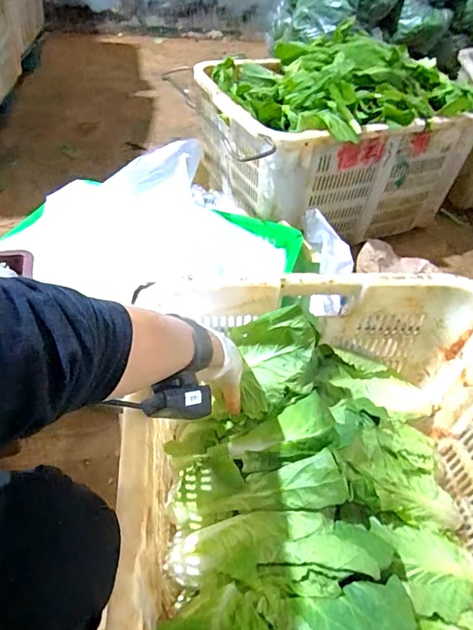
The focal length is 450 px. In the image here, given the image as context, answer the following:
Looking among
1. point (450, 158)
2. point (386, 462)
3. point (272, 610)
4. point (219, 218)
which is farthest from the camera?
point (450, 158)

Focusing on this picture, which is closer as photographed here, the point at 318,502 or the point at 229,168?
the point at 318,502

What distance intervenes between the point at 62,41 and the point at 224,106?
1.603m

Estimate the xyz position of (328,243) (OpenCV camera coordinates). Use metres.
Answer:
(0.208, -0.161, 1.006)

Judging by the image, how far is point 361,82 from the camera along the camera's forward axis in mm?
1032

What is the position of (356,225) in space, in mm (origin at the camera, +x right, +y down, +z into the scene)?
(322, -240, 1200)

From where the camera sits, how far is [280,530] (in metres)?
0.514

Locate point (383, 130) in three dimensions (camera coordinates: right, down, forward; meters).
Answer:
(0.321, -0.404, 0.976)

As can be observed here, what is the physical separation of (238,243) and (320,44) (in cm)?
60.1

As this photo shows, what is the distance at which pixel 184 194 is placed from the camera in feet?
3.072

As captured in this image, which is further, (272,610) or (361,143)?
(361,143)

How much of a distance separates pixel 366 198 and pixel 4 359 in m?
1.058

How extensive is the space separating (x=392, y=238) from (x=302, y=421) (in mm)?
922

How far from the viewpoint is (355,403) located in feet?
2.074

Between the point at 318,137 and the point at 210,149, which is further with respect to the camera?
the point at 210,149

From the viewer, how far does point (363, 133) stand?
3.118 feet

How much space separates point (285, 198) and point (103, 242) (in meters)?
0.426

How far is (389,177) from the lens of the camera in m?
1.120

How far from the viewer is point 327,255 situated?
3.281 ft

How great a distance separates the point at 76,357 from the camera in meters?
0.270

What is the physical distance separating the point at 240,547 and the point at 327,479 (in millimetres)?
123

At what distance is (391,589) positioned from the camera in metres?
0.474

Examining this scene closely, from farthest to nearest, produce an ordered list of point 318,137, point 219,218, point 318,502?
point 219,218
point 318,137
point 318,502
